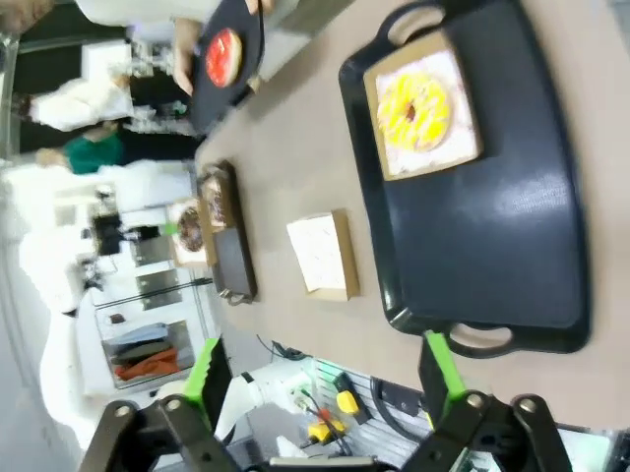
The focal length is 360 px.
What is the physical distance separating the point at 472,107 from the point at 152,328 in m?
3.98

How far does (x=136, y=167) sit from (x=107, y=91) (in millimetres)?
2245

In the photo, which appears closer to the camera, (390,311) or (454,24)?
(454,24)

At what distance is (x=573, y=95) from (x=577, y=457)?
0.52m

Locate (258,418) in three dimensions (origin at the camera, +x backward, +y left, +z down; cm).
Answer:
(-366.3, 64.4, 195.4)

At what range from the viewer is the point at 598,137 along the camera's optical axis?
24.4 centimetres

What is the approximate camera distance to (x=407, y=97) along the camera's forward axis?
0.38 m

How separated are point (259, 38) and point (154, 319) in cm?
395.2

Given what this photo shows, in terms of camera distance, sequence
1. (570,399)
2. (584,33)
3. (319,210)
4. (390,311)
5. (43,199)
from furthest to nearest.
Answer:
(43,199)
(319,210)
(390,311)
(570,399)
(584,33)

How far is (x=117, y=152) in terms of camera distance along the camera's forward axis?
8.200 ft

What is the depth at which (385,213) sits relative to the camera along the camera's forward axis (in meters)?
0.48

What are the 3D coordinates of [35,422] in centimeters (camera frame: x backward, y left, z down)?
(-251.9, 286.8, 182.7)

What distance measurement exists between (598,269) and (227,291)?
98.0cm

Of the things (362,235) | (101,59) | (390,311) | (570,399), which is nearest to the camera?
(570,399)

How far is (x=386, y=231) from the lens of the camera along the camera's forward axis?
48.3cm

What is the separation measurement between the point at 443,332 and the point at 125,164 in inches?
115.91

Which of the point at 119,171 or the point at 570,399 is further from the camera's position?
the point at 119,171

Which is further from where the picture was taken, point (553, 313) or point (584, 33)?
point (553, 313)

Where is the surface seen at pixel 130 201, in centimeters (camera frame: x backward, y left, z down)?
(-385.7, 220.4, -51.2)

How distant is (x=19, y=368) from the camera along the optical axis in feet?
8.66

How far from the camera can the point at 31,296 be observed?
10.039ft

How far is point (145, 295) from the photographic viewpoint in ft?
12.45

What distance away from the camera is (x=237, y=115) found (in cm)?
83.1
